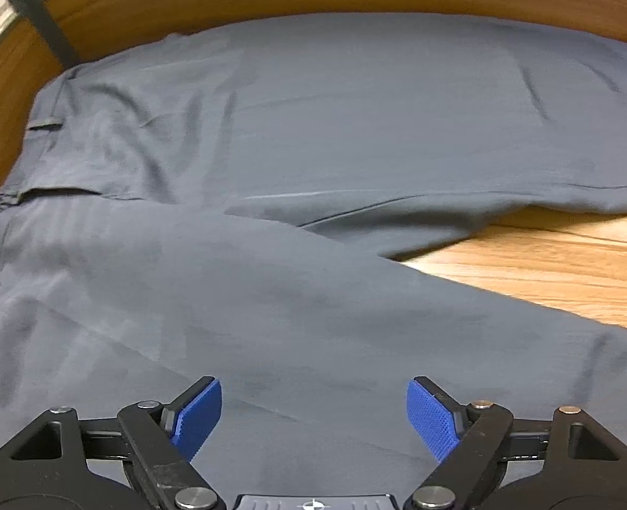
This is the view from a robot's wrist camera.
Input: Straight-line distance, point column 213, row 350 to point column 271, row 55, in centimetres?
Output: 27.6 cm
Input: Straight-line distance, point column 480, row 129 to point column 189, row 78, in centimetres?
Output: 26.4 cm
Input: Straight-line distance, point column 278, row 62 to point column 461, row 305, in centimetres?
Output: 27.0 cm
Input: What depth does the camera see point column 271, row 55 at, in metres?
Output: 0.350 m
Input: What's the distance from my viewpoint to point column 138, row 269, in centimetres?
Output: 24.9 cm
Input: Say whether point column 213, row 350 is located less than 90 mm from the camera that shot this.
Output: Nope
